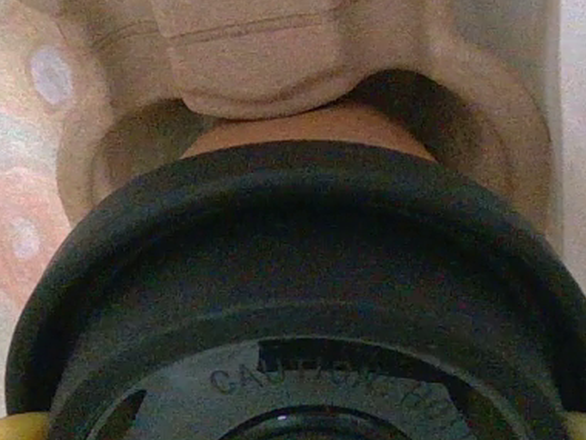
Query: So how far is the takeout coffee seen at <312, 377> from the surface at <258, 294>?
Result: Just about 1.2 centimeters.
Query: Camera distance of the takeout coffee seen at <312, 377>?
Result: Approximately 6.9 centimeters.
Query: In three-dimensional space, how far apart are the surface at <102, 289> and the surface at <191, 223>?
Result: It comes to 1.6 centimeters.
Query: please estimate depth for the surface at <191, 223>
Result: It's about 7.8 centimeters away.
